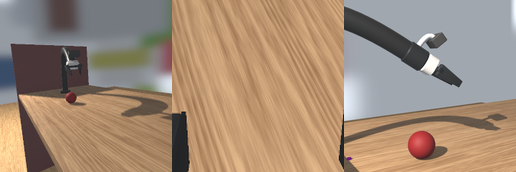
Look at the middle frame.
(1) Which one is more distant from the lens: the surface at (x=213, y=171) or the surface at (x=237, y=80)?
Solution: The surface at (x=237, y=80), I'd say.
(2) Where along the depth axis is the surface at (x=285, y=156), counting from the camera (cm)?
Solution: The camera is 28.7 centimetres from the surface at (x=285, y=156).
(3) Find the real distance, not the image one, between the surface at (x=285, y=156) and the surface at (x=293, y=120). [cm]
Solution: About 3.3 centimetres.
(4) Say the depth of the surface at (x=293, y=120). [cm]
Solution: 30.4 centimetres.
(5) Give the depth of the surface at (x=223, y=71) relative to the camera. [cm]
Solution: About 32.9 centimetres.
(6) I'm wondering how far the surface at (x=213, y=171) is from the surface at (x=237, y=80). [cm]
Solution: 8.6 centimetres
